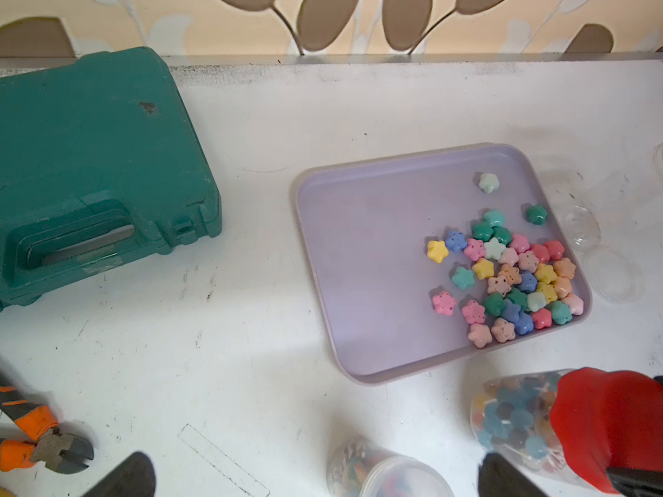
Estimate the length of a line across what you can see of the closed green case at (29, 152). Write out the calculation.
Actual size: about 18.3 cm
Edge pixels: (12, 76), (59, 287)
Size in the image = sqrt((59 - 12)^2 + (287 - 76)^2) = 216 px
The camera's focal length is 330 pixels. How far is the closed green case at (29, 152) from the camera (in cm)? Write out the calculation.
Distance from the camera = focal length * actual size / size in the image = 330 * 18.3 / 216 = 28.0 cm
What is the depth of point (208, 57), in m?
0.411
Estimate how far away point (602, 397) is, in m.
0.195
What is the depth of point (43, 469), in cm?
25.5
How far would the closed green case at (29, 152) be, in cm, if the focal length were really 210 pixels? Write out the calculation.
Distance from the camera = focal length * actual size / size in the image = 210 * 18.3 / 216 = 17.8 cm
